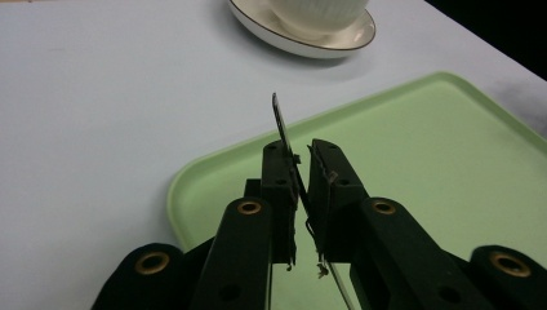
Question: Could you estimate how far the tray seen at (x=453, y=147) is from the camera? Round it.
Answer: Roughly 0.28 meters from the viewpoint.

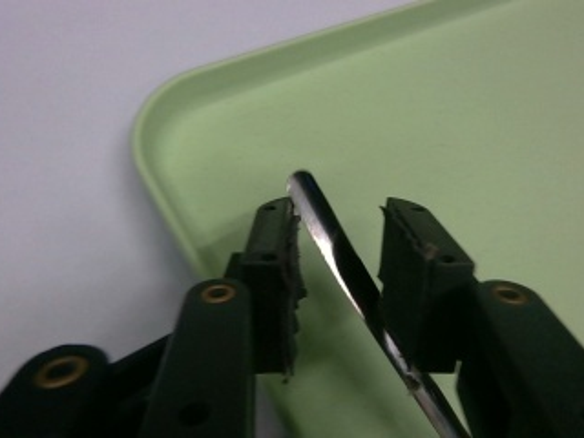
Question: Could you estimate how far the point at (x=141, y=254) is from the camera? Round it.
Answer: Roughly 0.12 meters from the viewpoint.

